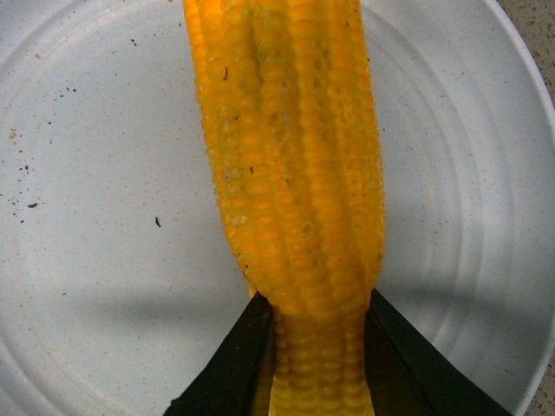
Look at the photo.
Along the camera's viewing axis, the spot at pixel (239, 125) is 3 inches out.
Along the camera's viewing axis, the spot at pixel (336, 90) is 3 inches out.
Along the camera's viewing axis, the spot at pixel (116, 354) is 5 inches out.
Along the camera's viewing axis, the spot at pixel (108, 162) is 5 inches out.
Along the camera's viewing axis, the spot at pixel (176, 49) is 5 inches out.
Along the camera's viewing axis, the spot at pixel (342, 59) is 3 inches out.
